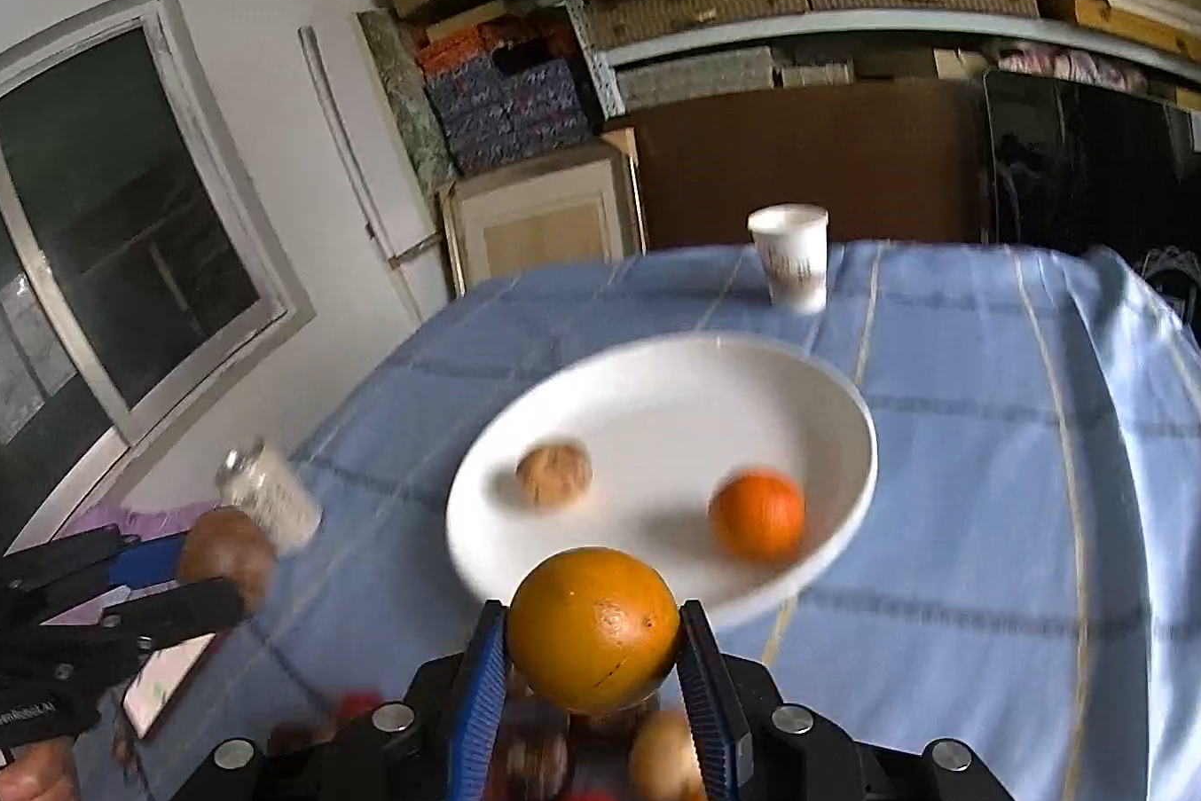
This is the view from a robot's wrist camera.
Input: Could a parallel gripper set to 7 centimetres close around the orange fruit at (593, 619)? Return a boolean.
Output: True
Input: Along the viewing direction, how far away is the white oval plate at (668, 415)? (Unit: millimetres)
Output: 384 millimetres
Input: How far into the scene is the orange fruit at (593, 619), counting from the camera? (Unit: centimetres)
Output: 10.3 centimetres
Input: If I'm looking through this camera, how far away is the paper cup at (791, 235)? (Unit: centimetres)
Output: 40.4 centimetres
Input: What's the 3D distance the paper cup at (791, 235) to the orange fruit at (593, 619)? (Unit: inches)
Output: 16.3 inches
